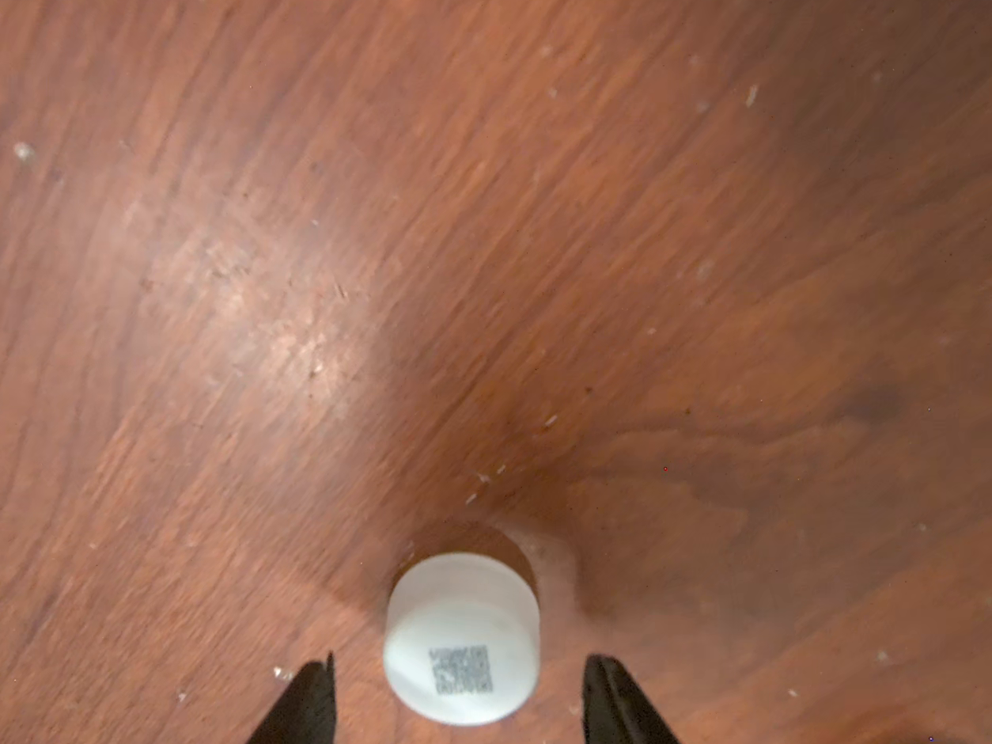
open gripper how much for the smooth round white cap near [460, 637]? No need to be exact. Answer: 3cm
